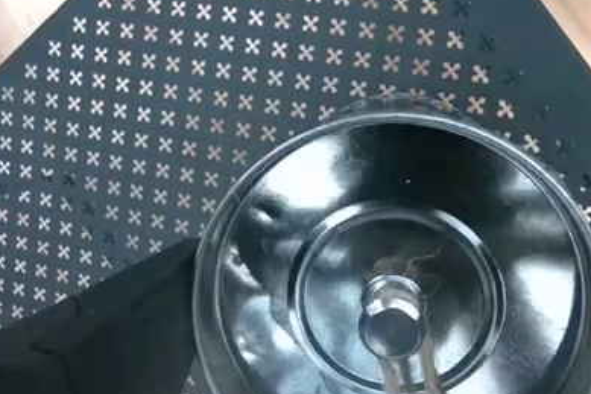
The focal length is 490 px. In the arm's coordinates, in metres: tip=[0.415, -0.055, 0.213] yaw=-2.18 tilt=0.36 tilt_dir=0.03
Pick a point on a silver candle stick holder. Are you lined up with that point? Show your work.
Silver candle stick holder: pixel (403, 291)
Spot straight below the gripper: (392, 251)
Gap right in the picture ≈ 0.005 m
Gap up in the picture ≈ -0.002 m
Picture right, in the arm's axes = (cos(yaw), sin(yaw)) = (cos(-2.18), sin(-2.18)) = (-0.572, -0.820)
Picture up, in the arm's axes = (-sin(yaw), cos(yaw)) = (0.820, -0.572)
Move = gap right * picture right + gap up * picture up = 0.005 * (-0.572, -0.820) + (-0.002) * (0.820, -0.572) = (-0.004, -0.003) m
Goal = tip + move = (0.415, -0.055) + (-0.004, -0.003) = (0.411, -0.058) m
Length of the move = sqrt((-0.004)^2 + (-0.003)^2) = 0.005 m
Lined up (within 0.02 m)? 0.005 < 0.02, so yes
